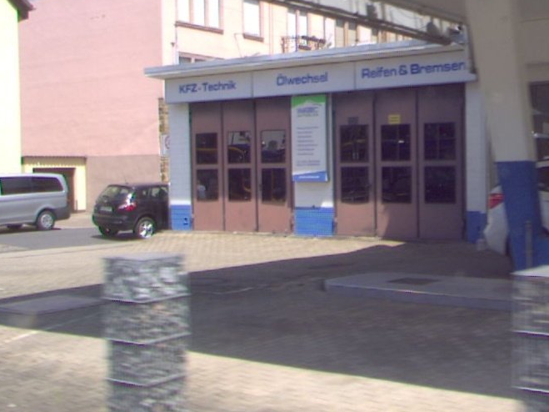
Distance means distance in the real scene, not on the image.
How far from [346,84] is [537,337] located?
11.6 m

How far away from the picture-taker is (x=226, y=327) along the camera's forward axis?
313 inches

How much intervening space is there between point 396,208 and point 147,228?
971cm

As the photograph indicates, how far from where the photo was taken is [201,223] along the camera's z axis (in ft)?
71.0

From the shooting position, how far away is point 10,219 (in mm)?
28531

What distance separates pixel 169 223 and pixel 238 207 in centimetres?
509

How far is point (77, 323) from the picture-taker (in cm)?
866

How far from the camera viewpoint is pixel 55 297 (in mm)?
10468

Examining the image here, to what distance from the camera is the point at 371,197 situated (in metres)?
18.0

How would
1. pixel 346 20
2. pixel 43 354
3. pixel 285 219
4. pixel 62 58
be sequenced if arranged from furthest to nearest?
pixel 62 58 → pixel 285 219 → pixel 346 20 → pixel 43 354

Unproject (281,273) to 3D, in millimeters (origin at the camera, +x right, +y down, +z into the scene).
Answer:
(130, 966, 12307)

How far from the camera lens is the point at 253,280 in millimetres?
11406

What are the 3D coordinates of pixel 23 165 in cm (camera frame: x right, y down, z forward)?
(-912, -147, 3299)

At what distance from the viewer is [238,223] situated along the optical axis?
68.3ft

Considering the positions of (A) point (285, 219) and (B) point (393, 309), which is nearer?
(B) point (393, 309)

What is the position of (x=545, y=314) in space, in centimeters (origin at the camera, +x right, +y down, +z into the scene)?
(273, 106, 796)

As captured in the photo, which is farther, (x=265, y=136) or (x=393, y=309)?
(x=265, y=136)

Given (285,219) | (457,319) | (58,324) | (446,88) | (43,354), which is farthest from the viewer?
(285,219)

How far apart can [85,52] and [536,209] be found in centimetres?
3538

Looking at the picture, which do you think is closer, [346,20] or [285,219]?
[346,20]

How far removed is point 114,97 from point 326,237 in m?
23.6

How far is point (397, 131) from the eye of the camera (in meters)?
21.3

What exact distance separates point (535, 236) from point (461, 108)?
8192 millimetres
